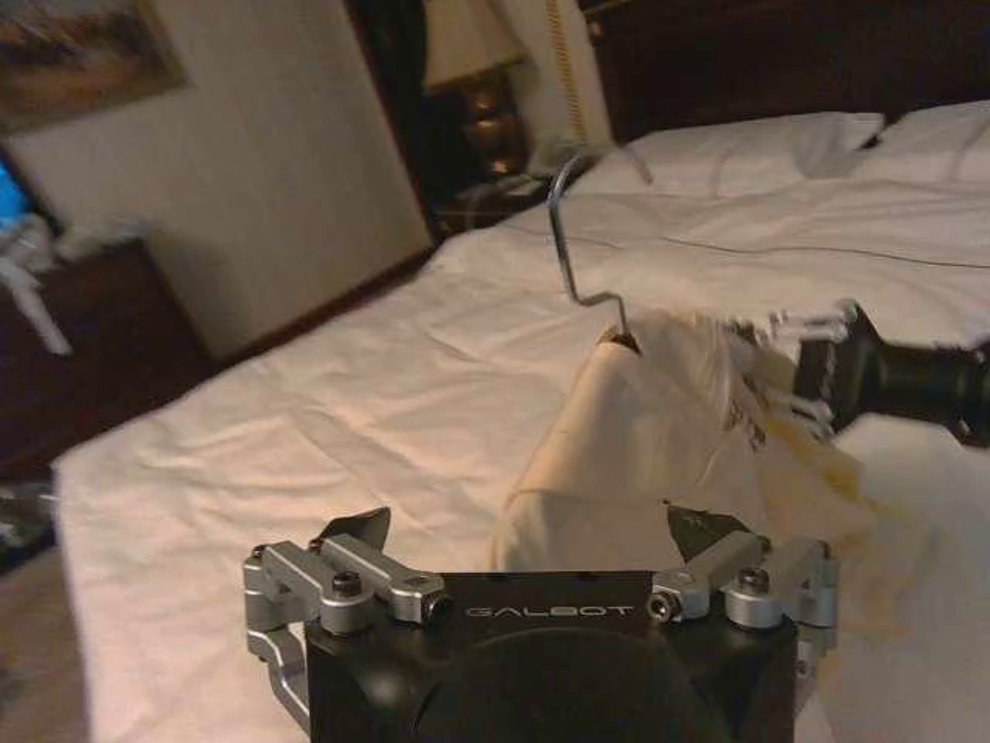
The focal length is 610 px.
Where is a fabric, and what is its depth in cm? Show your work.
Location: (761, 155)
Opposite edges: (583, 177), (861, 144)
Apparent size = √((861 − 583)² + (177 − 144)²) = 280 px
True size ≈ 80.3 cm
Depth = focal length × true size ÷ apparent size = 610 × 80.3 ÷ 280 = 174.9 cm
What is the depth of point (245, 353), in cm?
344.8
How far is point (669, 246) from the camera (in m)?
1.248
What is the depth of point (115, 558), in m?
0.991
